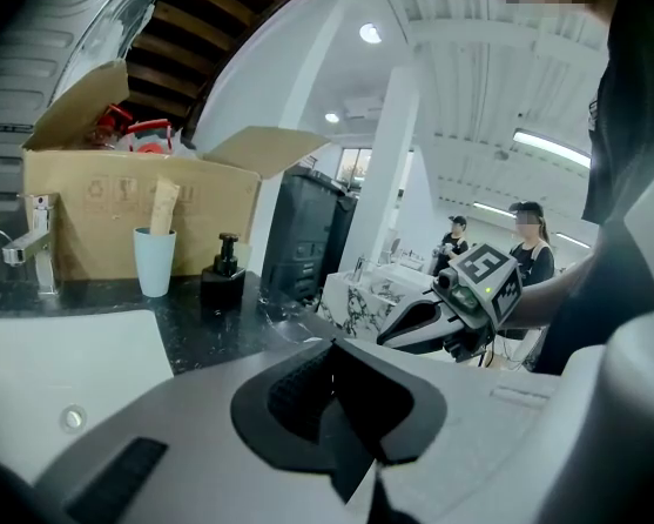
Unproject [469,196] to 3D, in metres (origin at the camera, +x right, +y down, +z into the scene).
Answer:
(3.196, -1.430, 3.169)

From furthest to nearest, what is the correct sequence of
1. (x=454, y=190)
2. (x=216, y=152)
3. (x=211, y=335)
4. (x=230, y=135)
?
(x=454, y=190), (x=230, y=135), (x=216, y=152), (x=211, y=335)

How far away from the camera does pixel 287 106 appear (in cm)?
57.9

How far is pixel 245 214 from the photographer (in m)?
0.423

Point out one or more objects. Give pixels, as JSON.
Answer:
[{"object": "basin", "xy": [53, 357]}]

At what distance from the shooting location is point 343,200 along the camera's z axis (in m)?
1.454

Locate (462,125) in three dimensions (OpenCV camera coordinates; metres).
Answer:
(1.794, -1.801, 1.605)

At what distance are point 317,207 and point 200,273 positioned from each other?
2.779 feet

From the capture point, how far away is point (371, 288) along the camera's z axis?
1.187 meters

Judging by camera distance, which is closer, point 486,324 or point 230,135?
point 486,324

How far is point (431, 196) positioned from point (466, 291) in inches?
183.23

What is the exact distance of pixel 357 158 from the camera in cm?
460.6

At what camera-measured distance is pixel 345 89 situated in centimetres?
255.0

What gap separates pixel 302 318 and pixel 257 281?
190 mm

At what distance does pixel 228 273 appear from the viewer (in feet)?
1.042

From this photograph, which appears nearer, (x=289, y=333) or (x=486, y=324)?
(x=486, y=324)

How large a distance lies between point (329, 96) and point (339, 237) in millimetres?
3498

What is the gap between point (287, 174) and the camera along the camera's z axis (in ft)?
2.909
